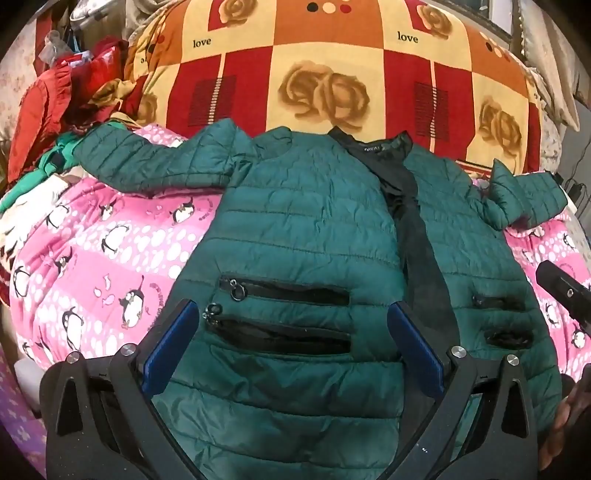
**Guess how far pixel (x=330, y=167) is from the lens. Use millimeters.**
About 330 mm from the camera.

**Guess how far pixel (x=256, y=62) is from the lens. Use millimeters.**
Pixel (x=256, y=62) sits about 413 mm away.

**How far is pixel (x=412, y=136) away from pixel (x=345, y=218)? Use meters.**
Looks like 0.344 m.

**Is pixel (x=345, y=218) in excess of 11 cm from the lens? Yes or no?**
yes

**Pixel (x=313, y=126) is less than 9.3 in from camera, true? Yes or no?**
no

